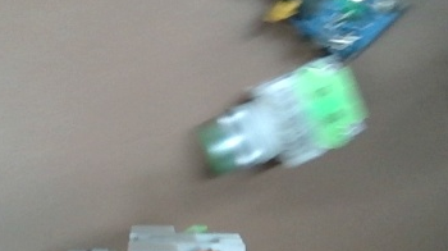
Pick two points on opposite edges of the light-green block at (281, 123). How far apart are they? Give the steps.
Physical size ≈ 3.7 cm
Opposite edges: (264, 84), (300, 164)
Apparent size = √((300 − 264)² + (164 − 84)²) = 88 px
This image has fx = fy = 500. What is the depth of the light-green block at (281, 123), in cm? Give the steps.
Distance = focal length × physical size ÷ apparent size = 500 × 3.7 ÷ 88 = 21.0 cm
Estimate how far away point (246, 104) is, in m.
0.216
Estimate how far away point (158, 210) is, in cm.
23.9
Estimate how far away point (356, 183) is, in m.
0.239
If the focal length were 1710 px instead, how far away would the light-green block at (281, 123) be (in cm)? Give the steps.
Distance = focal length × physical size ÷ apparent size = 1710 × 3.7 ÷ 88 = 71.9 cm
